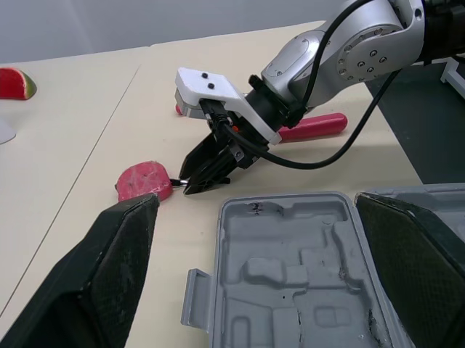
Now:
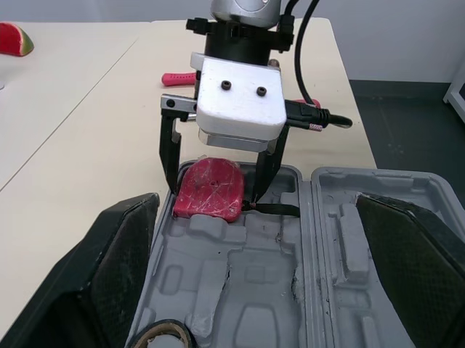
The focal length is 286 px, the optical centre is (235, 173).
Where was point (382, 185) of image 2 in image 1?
[436, 201]
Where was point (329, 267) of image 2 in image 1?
hidden
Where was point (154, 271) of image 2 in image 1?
[222, 328]
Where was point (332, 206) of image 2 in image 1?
hidden
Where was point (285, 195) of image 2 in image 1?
[338, 224]
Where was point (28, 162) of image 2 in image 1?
[58, 216]
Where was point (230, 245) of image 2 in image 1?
[293, 287]
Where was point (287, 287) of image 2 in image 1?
[365, 328]
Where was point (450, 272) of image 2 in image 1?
on the gripper
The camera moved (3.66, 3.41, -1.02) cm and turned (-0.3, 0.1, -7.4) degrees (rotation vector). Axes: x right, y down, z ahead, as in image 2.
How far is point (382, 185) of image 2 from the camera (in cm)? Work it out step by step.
In image 1: (436, 201)
Lens distortion: small
Corrected for the turn = (436, 201) rotated by (0.3, -0.1, 7.4) degrees = (430, 225)
Parallax in x = 430 - 382 = 48 px
Pixels from centre = 430 - 235 = 195 px
Depth = (focal length × move right - pixels from centre × move ahead) / parallax = (286 × 3.66 - 195 × (-1.02)) / 48 = (1046.76 - (-198.9)) / 48 = 1245.66 / 48 = 26.0 cm
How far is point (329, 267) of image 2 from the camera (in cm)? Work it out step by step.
In image 1: hidden, so can't triangulate
Estimated depth ≈ 20.2 cm
